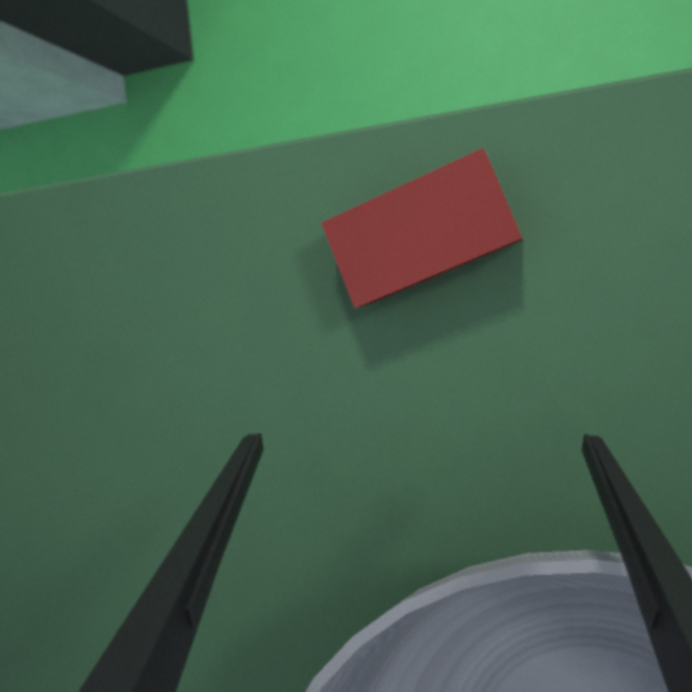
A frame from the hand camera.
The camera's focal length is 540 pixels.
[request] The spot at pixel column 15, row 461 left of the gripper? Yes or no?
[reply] yes
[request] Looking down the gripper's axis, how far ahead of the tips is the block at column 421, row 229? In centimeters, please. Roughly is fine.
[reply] ~6 cm
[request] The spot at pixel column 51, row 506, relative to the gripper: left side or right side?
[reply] left
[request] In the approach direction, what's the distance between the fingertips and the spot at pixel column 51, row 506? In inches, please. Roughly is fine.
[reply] ~3 in
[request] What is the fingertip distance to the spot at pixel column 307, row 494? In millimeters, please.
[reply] ~96 mm
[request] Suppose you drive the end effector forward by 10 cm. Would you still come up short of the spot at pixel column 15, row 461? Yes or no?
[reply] no
